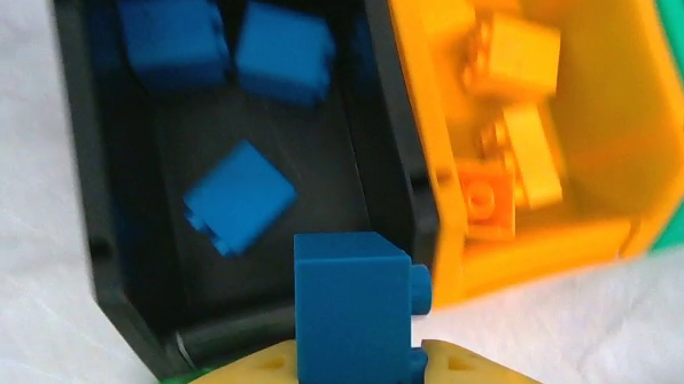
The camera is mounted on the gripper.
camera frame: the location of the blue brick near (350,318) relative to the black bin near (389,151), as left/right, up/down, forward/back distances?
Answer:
Left by 0.5 in; down by 1.5 in; back by 4.3 in
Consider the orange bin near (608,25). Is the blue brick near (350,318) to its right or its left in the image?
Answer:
Left
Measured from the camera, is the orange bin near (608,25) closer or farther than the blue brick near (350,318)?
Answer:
Farther
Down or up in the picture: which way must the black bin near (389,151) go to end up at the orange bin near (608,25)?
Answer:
Up
